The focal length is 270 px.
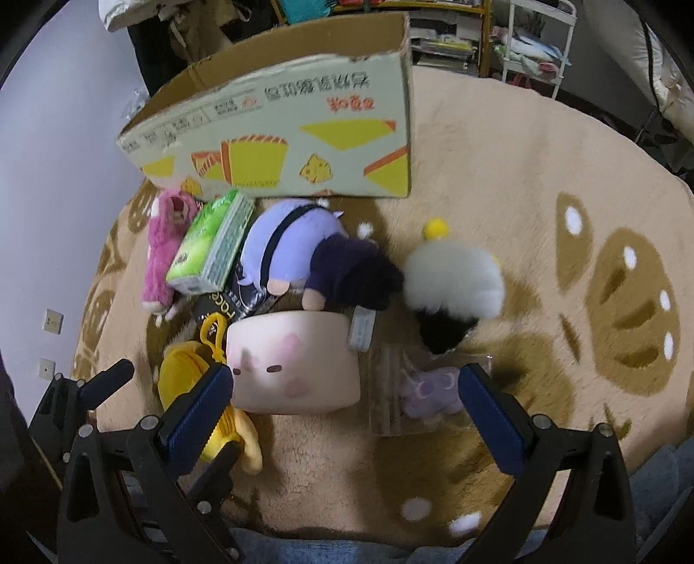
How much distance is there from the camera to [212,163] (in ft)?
0.582

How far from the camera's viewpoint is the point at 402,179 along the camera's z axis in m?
0.169

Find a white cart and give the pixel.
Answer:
[533, 44]

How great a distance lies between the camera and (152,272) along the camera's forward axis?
170 mm

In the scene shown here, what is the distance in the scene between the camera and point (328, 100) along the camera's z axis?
0.384ft

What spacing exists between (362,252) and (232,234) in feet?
0.314

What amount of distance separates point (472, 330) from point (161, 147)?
27.0 centimetres

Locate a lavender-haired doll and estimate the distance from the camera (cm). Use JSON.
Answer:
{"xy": [303, 256], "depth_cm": 14.7}

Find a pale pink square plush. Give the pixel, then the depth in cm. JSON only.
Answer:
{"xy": [295, 364], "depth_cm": 12.1}

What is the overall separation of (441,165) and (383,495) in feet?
0.830

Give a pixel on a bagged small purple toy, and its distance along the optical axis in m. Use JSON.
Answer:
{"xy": [429, 385], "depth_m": 0.144}

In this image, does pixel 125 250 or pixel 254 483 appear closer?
pixel 254 483

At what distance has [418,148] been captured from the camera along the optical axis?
0.684 ft

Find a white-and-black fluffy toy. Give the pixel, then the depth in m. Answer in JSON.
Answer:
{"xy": [451, 282], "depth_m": 0.129}

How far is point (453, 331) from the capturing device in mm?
141

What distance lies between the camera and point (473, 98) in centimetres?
22.7

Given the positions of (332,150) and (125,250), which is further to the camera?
(125,250)

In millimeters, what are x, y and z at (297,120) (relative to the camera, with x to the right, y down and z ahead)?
(-28, -98, 133)

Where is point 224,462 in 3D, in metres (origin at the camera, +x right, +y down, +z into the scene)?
(-0.067, 0.097, 0.115)

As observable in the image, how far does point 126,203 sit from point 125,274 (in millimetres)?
162

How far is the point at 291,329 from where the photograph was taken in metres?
0.130

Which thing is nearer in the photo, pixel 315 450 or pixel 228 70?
pixel 315 450
